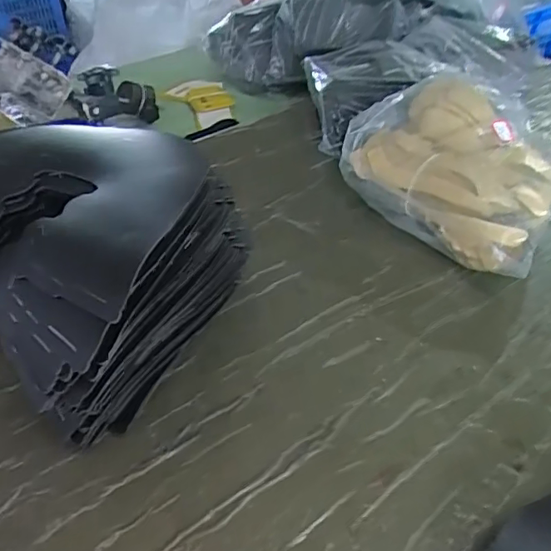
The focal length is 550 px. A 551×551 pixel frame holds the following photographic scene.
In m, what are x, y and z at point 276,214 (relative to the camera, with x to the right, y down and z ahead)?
(0.001, -0.070, 0.634)

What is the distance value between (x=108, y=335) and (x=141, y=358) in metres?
0.078

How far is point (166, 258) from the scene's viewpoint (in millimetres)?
376

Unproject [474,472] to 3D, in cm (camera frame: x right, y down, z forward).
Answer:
(14.3, 14.1, 39.4)

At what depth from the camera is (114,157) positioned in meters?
0.454

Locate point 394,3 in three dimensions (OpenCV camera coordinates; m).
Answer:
(0.183, -0.417, 0.845)

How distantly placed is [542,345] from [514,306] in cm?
4.9

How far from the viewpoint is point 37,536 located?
1.182 feet

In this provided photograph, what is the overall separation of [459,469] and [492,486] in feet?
0.078

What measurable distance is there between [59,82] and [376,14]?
1.621 feet

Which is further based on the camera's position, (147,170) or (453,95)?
(453,95)

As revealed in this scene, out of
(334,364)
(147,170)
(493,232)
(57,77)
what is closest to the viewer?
(147,170)

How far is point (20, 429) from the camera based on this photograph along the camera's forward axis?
419 millimetres

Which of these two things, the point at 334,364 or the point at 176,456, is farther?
the point at 334,364

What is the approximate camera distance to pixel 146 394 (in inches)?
17.03

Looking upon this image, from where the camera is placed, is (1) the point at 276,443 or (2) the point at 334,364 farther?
(2) the point at 334,364

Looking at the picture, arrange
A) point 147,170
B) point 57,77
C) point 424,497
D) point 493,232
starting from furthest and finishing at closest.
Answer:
point 57,77 > point 493,232 > point 147,170 > point 424,497

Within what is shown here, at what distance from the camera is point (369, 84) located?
0.713 metres

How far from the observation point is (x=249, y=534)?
14.24 inches

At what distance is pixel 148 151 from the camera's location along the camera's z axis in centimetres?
45.6

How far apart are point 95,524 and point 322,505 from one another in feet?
0.500

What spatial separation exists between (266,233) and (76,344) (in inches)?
12.63

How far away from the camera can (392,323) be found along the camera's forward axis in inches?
19.96
